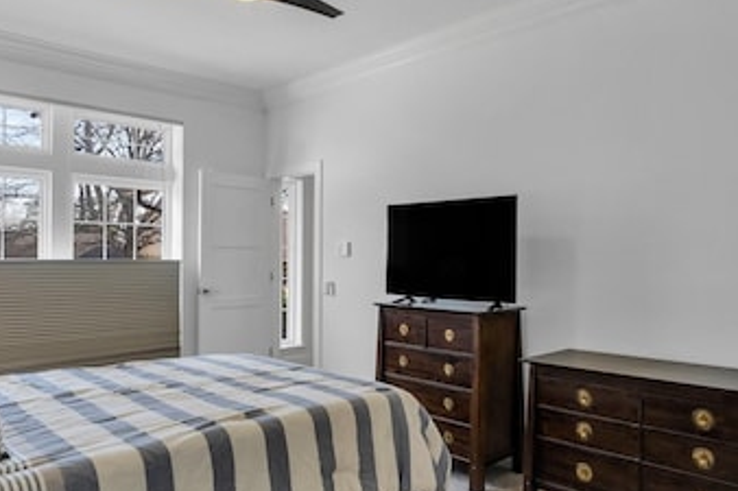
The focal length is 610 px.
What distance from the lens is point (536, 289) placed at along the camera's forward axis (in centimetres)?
347

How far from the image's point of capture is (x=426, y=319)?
139 inches

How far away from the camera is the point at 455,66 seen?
13.1ft

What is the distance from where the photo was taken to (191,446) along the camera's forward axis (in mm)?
1799

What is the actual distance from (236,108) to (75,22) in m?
1.57

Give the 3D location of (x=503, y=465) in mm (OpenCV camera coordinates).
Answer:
(818, 1334, 3559)

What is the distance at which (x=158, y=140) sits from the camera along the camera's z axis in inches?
203

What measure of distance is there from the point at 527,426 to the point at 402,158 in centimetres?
211

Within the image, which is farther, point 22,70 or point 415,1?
point 22,70

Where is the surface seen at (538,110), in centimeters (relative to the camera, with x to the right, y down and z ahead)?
(100, -79, 353)

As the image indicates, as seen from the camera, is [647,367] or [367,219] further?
[367,219]

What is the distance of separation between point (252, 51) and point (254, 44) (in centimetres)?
14

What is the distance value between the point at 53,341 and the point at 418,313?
8.51 feet

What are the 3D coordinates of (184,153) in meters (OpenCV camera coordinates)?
(-1.48, -0.73, 5.09)

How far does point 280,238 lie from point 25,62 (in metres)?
2.23

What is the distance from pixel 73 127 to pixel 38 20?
850 millimetres

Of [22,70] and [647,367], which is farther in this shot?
[22,70]

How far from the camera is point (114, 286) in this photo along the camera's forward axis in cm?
465

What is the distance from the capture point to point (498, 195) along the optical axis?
12.1 ft

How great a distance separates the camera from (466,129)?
391 centimetres

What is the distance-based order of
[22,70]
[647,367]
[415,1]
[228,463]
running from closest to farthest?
1. [228,463]
2. [647,367]
3. [415,1]
4. [22,70]

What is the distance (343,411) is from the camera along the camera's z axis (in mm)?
2184

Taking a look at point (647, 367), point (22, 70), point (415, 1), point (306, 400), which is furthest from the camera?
point (22, 70)
